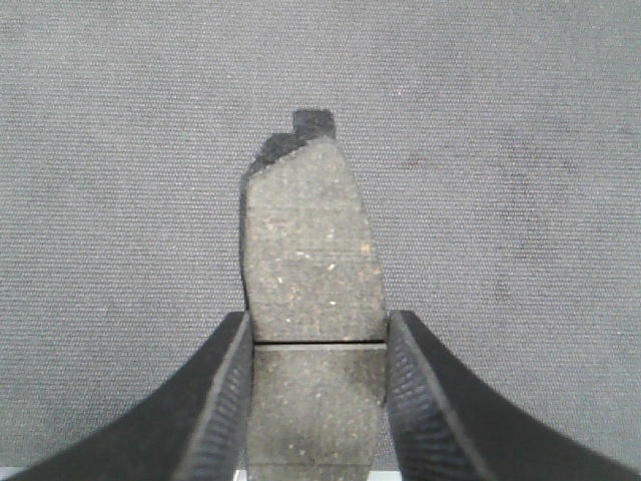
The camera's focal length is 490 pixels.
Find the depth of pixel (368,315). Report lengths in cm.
Roughly 11.7 cm.

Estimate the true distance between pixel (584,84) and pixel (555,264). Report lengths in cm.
Roughly 10.1 cm.

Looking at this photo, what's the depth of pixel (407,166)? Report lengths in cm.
Roughly 26.8 cm.

